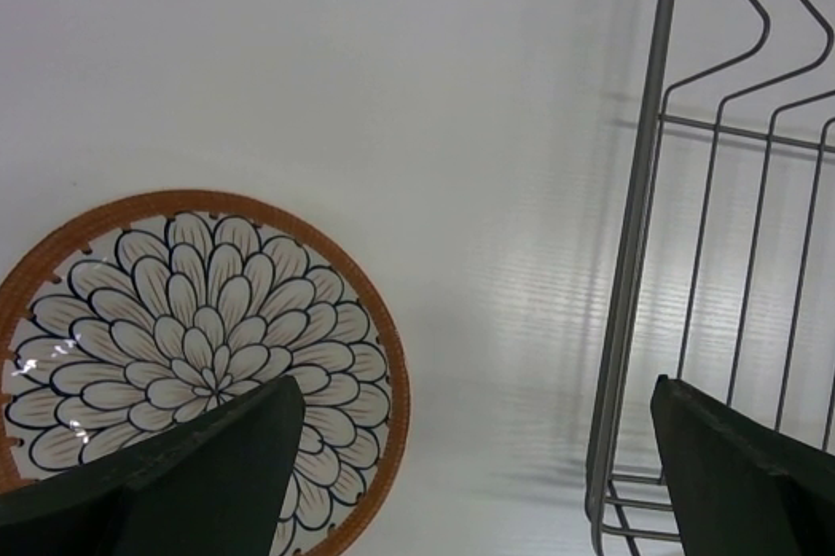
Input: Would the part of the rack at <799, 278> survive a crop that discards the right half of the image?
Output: no
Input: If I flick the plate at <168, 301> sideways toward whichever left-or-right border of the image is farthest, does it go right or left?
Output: right
